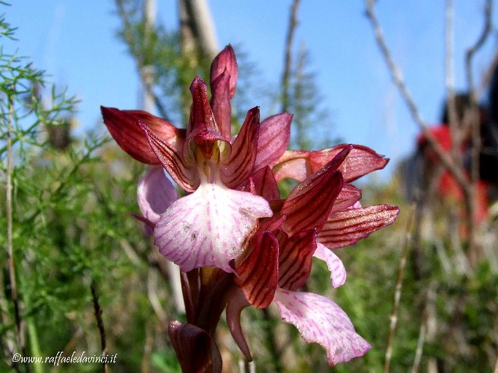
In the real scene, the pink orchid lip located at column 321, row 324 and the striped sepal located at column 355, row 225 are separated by 0.7 inches, point to point.
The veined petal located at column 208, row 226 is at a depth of 4.5 inches.
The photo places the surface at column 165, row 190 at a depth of 5.1 inches.
